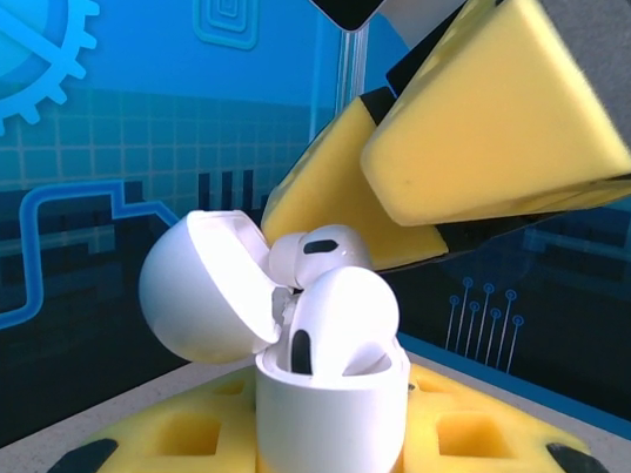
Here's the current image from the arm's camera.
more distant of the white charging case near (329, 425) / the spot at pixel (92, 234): The spot at pixel (92, 234)
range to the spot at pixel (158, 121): 23.4 in
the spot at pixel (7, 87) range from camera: 18.1 in
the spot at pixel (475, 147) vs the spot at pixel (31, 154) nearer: The spot at pixel (475, 147)
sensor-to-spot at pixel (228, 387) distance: 3.4 in
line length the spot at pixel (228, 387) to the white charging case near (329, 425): 1.2 in
